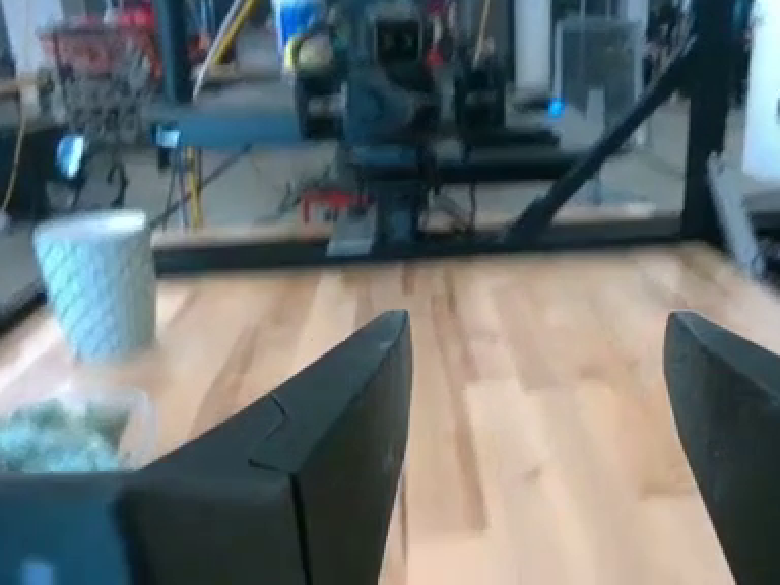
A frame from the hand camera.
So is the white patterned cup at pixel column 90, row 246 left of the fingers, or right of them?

My answer: left.

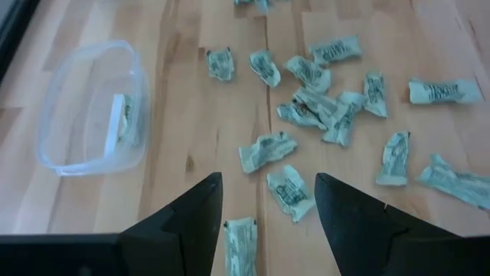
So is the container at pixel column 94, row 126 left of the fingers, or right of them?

My answer: left.

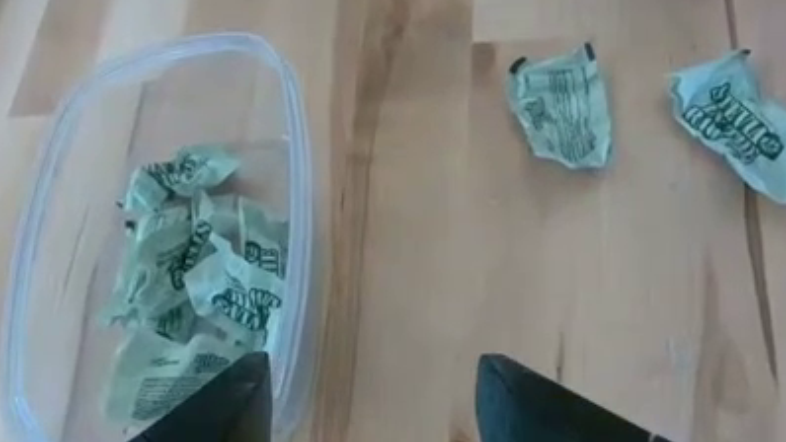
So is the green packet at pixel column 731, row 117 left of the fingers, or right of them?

My answer: right.

